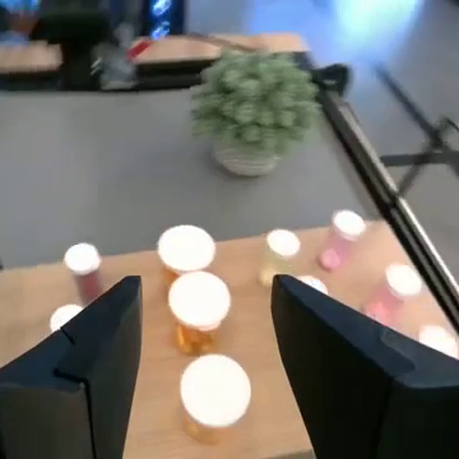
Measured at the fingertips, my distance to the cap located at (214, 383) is 7.0 inches.
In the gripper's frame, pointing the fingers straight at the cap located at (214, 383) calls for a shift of 0.5 inches to the right and 5.1 inches down.
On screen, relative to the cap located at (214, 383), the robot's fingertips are higher.
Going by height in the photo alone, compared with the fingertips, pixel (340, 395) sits lower.
